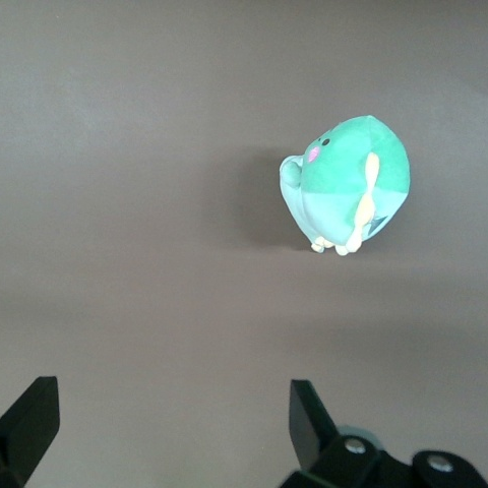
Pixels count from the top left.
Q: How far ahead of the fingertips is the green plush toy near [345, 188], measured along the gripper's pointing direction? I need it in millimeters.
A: 210 mm.
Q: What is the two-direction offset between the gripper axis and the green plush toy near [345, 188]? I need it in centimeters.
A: 14.4 cm right, then 8.9 cm up.
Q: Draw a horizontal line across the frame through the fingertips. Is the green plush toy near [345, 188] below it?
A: No.
